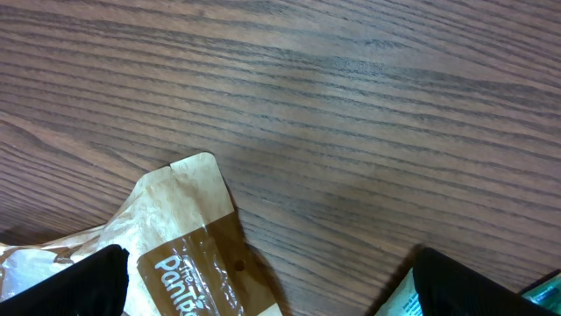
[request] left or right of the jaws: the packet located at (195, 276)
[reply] left
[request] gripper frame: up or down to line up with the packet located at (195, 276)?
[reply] down
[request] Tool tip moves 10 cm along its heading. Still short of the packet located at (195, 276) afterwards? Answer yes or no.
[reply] no
